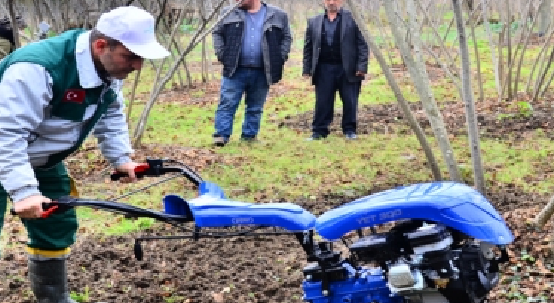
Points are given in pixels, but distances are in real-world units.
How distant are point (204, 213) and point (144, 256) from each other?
7.56ft

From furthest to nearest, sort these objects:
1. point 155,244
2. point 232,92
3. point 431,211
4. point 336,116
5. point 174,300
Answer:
point 336,116, point 232,92, point 155,244, point 174,300, point 431,211

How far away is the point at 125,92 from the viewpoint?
15.4m

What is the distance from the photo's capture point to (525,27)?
11628 mm

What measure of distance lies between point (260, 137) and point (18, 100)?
643 centimetres

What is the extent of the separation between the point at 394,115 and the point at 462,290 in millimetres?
8041

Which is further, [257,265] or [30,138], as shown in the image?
[257,265]

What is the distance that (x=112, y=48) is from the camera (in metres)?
3.08

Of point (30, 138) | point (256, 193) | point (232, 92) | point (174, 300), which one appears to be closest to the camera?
point (30, 138)

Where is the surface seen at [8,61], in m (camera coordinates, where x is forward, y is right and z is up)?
(3.11, -1.19, 0.40)

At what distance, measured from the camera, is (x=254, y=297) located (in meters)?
4.13

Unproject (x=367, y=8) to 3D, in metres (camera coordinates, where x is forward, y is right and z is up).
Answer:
(22.27, 2.82, 4.47)

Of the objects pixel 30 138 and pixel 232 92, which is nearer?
pixel 30 138

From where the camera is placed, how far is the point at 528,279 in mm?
4192

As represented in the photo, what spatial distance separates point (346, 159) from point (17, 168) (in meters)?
5.27

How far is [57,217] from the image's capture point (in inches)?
147

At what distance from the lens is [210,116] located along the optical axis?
11.3 m

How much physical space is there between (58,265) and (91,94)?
1.12m

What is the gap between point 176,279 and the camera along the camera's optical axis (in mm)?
4473

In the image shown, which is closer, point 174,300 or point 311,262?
point 311,262

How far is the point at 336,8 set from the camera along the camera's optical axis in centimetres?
891

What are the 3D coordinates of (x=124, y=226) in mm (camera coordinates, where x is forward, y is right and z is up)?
(5751, -1255, -615)

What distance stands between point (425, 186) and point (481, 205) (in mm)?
255
